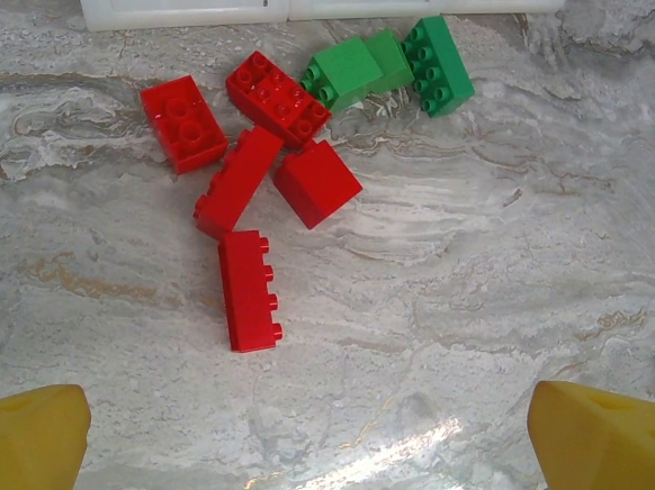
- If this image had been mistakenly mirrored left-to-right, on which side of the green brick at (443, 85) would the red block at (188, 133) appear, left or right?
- right
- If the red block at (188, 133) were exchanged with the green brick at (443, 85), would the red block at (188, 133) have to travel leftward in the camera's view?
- no
